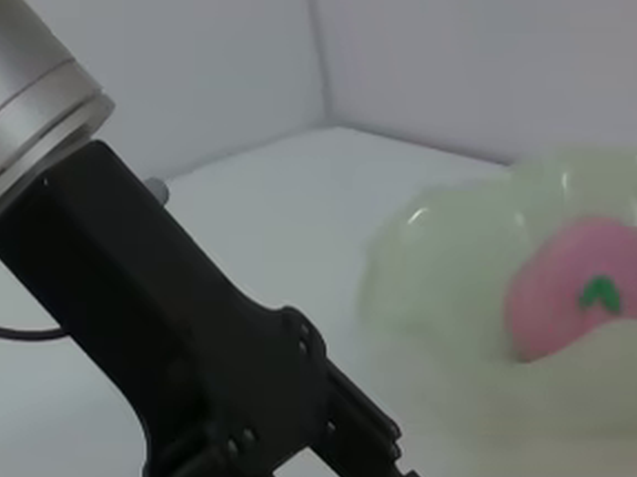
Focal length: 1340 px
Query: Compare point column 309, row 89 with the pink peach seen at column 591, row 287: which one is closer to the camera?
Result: the pink peach seen at column 591, row 287
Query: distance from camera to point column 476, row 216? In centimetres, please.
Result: 59.9 centimetres
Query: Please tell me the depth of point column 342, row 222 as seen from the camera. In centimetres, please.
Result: 77.1 centimetres
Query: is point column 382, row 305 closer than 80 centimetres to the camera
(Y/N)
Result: Y
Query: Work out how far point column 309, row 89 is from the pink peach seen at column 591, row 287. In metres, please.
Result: 0.458 metres
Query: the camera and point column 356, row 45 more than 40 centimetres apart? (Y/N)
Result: Y
